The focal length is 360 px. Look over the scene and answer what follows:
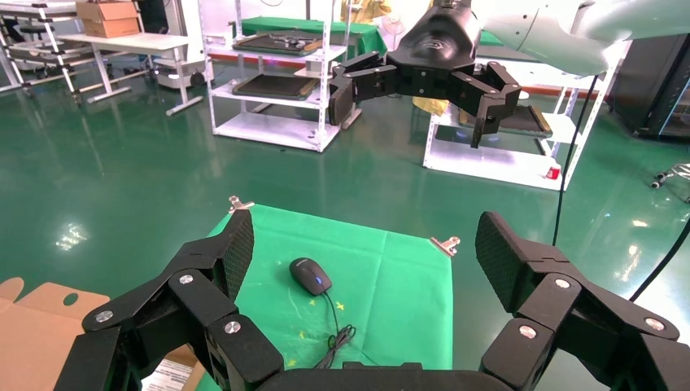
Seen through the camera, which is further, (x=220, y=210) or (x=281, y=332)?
(x=220, y=210)

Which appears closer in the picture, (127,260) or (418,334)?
(418,334)

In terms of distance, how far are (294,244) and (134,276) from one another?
1049mm

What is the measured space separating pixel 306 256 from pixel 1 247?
1.675 metres

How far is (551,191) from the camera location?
88.19 inches

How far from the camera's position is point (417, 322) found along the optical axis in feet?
2.157

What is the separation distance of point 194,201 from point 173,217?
16.1 centimetres

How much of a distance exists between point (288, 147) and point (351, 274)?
1934 mm

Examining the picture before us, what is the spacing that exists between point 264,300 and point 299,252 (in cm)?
14.5

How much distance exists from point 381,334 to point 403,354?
0.168ft

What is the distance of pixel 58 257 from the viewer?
5.102 ft

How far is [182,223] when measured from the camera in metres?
1.791

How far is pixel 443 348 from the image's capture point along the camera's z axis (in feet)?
2.030

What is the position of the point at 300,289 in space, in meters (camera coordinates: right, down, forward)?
(-0.090, 0.178, 0.703)

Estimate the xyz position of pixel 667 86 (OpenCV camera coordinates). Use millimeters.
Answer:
(2499, -879, 2729)

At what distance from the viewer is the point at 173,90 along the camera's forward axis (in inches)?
135.90

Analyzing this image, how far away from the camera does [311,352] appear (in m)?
0.595

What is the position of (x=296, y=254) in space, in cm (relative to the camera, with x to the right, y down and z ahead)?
(-11.0, 12.2, 78.8)

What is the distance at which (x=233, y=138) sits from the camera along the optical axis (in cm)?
264.5

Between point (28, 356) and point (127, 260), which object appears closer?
point (28, 356)

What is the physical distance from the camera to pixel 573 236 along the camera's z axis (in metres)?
1.804
